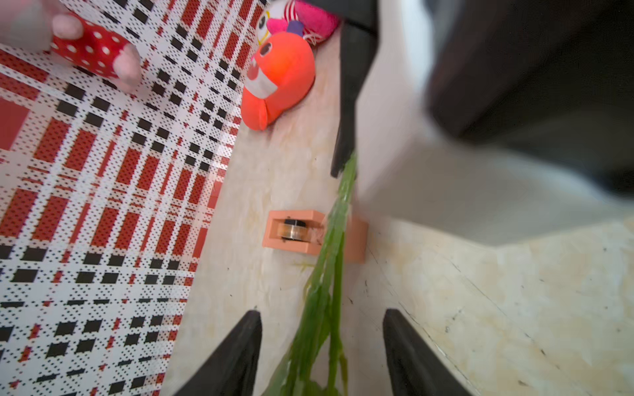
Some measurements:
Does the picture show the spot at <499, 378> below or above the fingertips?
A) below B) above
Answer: A)
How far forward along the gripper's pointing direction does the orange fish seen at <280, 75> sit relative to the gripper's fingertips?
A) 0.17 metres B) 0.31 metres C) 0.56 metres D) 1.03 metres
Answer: B)
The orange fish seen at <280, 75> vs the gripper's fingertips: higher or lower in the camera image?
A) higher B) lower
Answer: A)
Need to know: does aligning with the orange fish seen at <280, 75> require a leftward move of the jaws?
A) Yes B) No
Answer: A)
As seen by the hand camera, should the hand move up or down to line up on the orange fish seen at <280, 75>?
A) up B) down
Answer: A)
